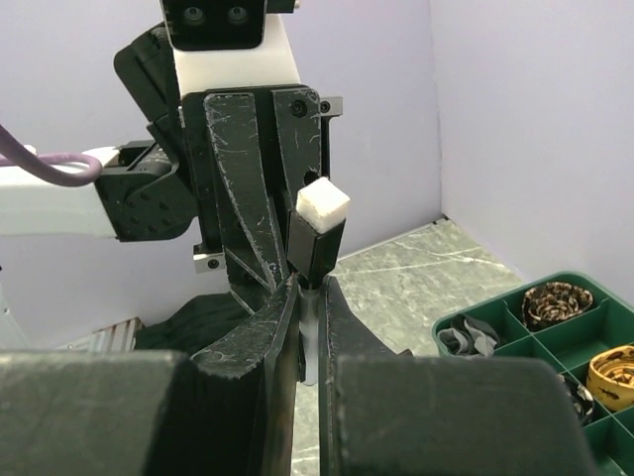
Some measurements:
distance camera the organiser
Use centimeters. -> 52.6 centimeters or so.
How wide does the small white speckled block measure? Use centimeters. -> Approximately 1.4 centimeters.
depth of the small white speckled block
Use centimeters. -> The small white speckled block sits about 10.3 centimeters away.
